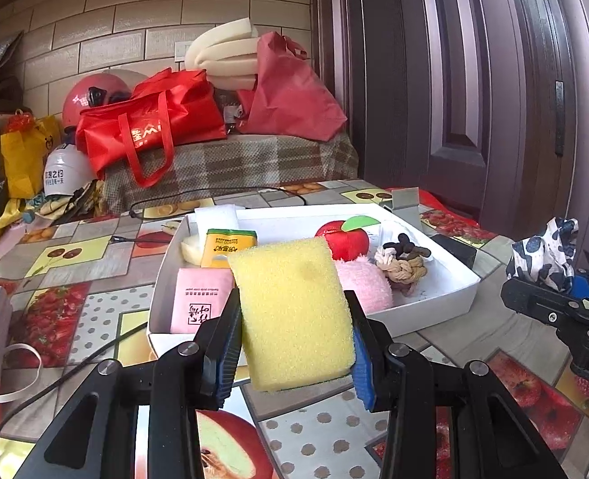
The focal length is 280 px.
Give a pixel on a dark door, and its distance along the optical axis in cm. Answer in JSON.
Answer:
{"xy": [498, 73], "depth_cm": 46.5}

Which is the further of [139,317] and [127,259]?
[127,259]

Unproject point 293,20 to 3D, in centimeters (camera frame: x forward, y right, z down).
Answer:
(89.2, -0.4, -90.8)

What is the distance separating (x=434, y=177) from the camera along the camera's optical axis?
786mm

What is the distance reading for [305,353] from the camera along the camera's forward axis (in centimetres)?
8.9

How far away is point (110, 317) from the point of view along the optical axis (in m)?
0.238

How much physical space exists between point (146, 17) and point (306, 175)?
0.880m

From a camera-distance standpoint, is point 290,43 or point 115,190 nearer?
point 115,190

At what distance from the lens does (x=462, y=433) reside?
0.050 m

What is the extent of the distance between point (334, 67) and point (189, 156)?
0.580m

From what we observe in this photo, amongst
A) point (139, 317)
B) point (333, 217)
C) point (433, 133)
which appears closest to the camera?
point (139, 317)

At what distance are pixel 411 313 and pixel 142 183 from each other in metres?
0.663

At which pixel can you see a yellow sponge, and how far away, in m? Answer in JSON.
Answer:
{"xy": [295, 311], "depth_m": 0.097}

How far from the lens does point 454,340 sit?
213 mm

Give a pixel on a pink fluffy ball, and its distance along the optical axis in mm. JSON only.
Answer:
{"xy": [365, 286], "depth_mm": 226}

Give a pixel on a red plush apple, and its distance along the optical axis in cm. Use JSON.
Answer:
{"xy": [345, 241], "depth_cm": 30.8}

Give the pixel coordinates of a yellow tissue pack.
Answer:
(228, 246)

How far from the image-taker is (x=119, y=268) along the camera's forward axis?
329 millimetres

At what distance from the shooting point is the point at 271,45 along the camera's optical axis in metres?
0.617

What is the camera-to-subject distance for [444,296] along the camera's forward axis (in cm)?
21.4

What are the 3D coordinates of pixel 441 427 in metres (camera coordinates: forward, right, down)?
(0.135, 0.099, 0.127)

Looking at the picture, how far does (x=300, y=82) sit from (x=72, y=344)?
774 millimetres

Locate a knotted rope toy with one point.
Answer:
[401,264]
